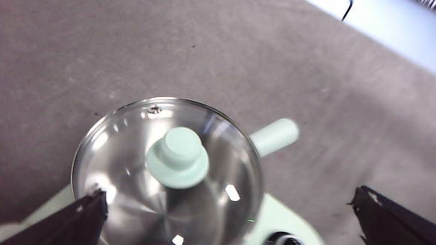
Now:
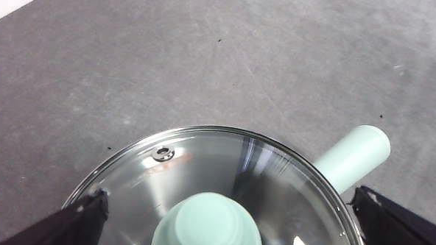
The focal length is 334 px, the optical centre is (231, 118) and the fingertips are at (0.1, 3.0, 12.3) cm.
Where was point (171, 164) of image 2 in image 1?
[158, 118]
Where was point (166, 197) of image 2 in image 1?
[153, 138]
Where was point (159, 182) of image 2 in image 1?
[150, 128]
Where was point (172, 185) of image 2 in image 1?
[157, 130]
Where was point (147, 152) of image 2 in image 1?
[144, 108]
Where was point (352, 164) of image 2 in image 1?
[272, 140]
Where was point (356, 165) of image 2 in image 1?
[274, 141]
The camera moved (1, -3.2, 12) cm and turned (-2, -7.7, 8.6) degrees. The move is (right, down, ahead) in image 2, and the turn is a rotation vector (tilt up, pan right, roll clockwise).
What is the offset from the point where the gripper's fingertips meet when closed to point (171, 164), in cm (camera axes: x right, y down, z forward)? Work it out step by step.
Match in image 1: (158, 118)
Lens distortion: small
Without the rotation = (158, 118) rotated by (2, 7.7, -8.6) degrees = (204, 114)
Disparity in y = 114 - 164 = -50 px
Pixels from centre = 114 - 118 = -4 px
Depth = (focal length * move down - pixels from centre * move ahead) / disparity = (334 * (-3.2) - (-4) * 12) / (-50) = (-1068.8 - (-48)) / (-50) = -1020.8 / (-50) = 20.4 cm
Right of the camera = (x - centre x) * depth / focal length = (171 - 231) * 20.4 / 334 = -3.7 cm
Down from the camera = (y - centre y) * depth / focal length = (164 - 118) * 20.4 / 334 = 2.8 cm
Offset = (right, down, depth) - fingertips = (-3.7, 2.8, 20.4) - (0.1, 3.0, 12.3) = (-3.8, -0.2, 8.1) cm
Between the fingers? no
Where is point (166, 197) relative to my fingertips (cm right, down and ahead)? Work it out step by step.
Match in image 1: (153, 138)
Lens distortion: small
Without the rotation = (153, 138) rotated by (2, 7.7, -8.6) degrees = (202, 134)
Disparity in y = 134 - 197 = -63 px
Pixels from centre = 134 - 118 = 16 px
Depth = (focal length * move down - pixels from centre * move ahead) / disparity = (334 * (-3.2) - 16 * 12) / (-63) = (-1068.8 - 192) / (-63) = -1260.8 / (-63) = 20.0 cm
Right of the camera = (x - centre x) * depth / focal length = (166 - 231) * 20.0 / 334 = -3.9 cm
Down from the camera = (y - centre y) * depth / focal length = (197 - 118) * 20.0 / 334 = 4.7 cm
Offset = (right, down, depth) - fingertips = (-3.9, 4.7, 20.0) - (0.1, 3.0, 12.3) = (-4.0, 1.7, 7.7) cm
Between the fingers? no
